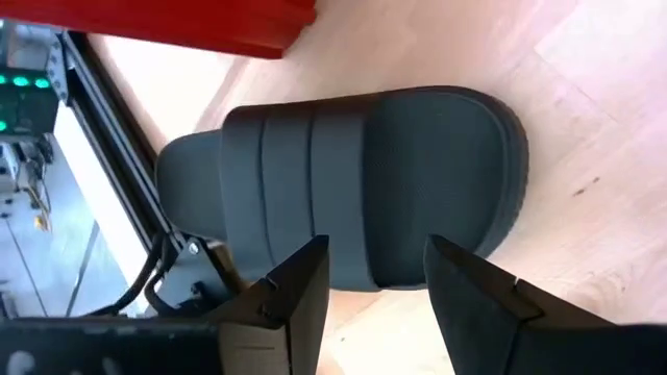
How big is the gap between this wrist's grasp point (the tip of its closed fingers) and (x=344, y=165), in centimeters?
4.9

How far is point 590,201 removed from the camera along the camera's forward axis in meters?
0.147

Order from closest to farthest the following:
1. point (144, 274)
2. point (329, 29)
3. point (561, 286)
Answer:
1. point (561, 286)
2. point (329, 29)
3. point (144, 274)

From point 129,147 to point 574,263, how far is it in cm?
37.5

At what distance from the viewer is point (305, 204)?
0.157m

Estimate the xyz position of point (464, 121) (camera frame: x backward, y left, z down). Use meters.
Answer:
(-0.143, -0.054, -0.029)

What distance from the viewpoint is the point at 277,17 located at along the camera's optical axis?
18.7 centimetres

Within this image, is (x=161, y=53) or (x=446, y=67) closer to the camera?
(x=446, y=67)

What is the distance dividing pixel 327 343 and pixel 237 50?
0.206 m

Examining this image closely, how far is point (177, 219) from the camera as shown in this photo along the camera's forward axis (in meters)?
0.280

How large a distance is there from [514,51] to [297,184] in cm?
11.8

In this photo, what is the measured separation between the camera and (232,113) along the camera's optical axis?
0.182 m

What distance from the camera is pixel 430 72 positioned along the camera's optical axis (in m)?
0.177

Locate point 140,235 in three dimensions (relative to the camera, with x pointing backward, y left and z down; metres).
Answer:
(-0.352, 0.207, 0.047)

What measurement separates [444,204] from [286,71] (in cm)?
14.4

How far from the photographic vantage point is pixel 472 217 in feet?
0.479

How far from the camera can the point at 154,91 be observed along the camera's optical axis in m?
0.321

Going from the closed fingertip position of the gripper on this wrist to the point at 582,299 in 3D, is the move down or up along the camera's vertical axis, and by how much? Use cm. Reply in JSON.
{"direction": "down", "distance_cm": 3.1}

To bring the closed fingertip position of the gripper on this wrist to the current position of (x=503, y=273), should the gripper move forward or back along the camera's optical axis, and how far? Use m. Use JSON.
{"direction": "back", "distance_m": 0.033}

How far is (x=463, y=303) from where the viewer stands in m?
0.078

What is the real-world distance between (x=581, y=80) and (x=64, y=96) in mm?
526

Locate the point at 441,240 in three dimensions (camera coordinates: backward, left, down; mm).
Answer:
(-100, -31, 15)

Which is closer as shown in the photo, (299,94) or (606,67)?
(606,67)

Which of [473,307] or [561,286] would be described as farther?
[561,286]

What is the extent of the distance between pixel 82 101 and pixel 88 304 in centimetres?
346.1

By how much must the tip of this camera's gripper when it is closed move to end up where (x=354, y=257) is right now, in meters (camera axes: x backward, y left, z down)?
(-0.044, 0.002, 0.011)

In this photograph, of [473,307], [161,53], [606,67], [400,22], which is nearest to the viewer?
[473,307]
